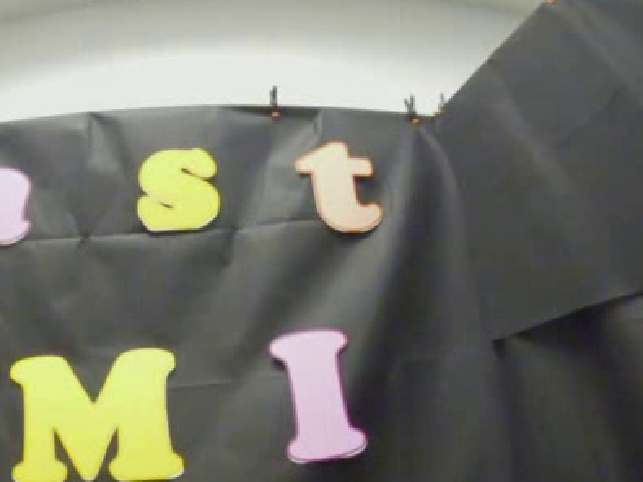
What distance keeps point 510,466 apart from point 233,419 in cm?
64.2

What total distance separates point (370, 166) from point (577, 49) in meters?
0.692

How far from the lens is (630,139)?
909 millimetres

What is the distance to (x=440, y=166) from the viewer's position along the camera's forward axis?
4.910ft

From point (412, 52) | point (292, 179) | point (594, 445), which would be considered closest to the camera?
point (594, 445)

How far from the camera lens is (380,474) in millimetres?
977

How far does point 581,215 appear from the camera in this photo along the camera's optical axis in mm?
1010

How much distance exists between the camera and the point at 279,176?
1.384 m

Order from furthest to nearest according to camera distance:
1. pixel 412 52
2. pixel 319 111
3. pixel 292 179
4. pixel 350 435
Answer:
1. pixel 412 52
2. pixel 319 111
3. pixel 292 179
4. pixel 350 435

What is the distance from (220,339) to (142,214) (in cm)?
40.8

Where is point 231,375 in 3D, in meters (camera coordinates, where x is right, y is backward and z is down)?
(-0.184, -1.035, 0.314)

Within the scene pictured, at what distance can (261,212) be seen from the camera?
1.299 metres

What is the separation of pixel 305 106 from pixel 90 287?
921 millimetres

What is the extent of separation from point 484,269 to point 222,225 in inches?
25.83

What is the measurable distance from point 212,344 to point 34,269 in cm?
45.9

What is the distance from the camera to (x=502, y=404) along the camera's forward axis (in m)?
1.108

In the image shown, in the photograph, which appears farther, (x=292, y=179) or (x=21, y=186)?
(x=292, y=179)

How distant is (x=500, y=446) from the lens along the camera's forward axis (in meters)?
1.050

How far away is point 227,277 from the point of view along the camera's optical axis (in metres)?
1.172

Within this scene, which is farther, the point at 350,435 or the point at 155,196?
the point at 155,196

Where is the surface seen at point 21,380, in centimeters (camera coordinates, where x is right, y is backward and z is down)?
(-61.9, -91.6, 30.5)

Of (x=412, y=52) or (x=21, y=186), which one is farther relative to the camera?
(x=412, y=52)

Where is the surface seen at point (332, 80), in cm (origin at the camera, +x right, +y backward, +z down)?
(7.3, -210.2, -76.7)
